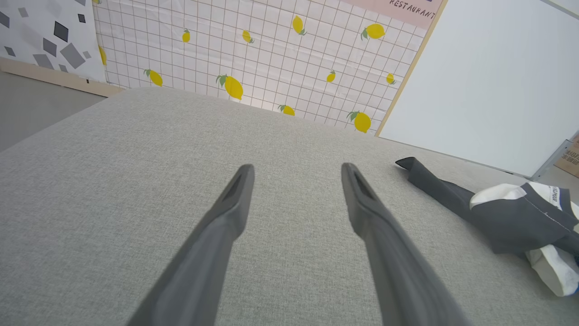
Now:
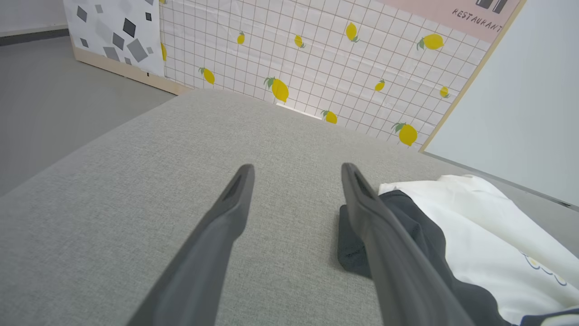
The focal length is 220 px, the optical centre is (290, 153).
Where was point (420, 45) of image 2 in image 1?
[364, 35]
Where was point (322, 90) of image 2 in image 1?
[277, 85]
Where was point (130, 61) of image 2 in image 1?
[66, 68]
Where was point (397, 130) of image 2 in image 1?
[352, 119]
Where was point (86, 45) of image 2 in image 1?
[12, 54]
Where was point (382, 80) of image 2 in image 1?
[333, 71]
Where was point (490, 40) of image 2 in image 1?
[426, 26]
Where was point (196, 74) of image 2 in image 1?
[141, 77]
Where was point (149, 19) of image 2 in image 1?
[83, 21]
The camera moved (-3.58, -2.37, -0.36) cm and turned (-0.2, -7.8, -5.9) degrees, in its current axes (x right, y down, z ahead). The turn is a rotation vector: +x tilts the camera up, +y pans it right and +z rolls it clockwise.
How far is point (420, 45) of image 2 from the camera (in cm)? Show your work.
In image 1: (364, 35)
Lens distortion: small
Corrected for the turn = (364, 35) rotated by (0.2, 7.8, 5.9) degrees = (412, 37)
Parallax in x = 412 - 420 = -8 px, too small to triangulate
Depth by eye: about 75.8 cm
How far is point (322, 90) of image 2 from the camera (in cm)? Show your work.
In image 1: (277, 85)
Lens distortion: small
Corrected for the turn = (277, 85) rotated by (0.2, 7.8, 5.9) degrees = (314, 84)
Parallax in x = 314 - 322 = -8 px, too small to triangulate
Depth by eye: about 91.2 cm
